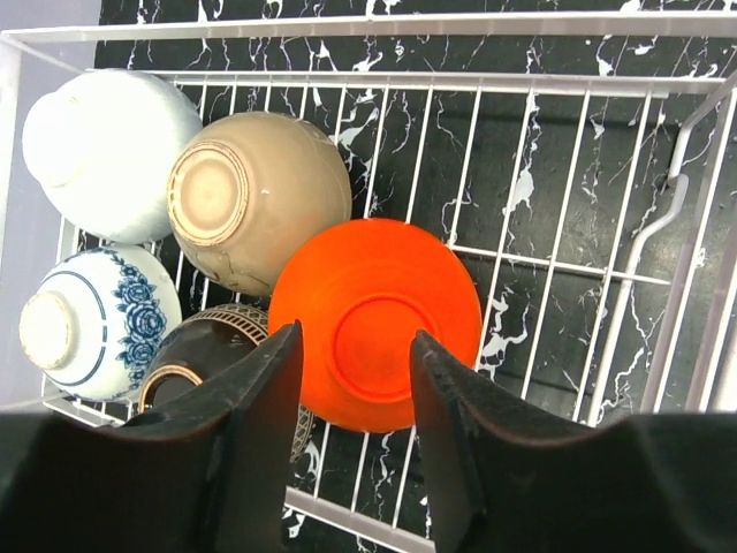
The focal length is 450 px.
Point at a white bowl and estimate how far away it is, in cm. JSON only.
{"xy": [106, 137], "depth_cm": 26.1}
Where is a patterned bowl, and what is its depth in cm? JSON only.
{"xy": [100, 313], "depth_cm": 27.8}
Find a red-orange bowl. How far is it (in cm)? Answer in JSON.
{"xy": [372, 281], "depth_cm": 19.2}
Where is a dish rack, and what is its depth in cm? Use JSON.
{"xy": [393, 25], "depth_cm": 19.0}
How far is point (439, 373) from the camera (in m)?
0.100
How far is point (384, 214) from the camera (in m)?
0.303
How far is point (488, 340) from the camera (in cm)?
28.0
